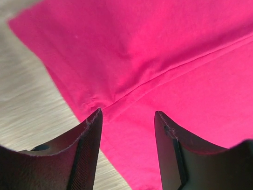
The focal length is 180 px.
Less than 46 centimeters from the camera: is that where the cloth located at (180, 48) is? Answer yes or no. yes
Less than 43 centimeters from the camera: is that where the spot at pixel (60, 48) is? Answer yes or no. yes
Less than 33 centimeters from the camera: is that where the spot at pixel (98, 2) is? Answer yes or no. yes
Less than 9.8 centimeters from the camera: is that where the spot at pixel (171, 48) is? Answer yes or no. no
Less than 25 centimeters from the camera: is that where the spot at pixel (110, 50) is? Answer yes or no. yes
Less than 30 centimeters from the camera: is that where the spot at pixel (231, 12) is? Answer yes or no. yes
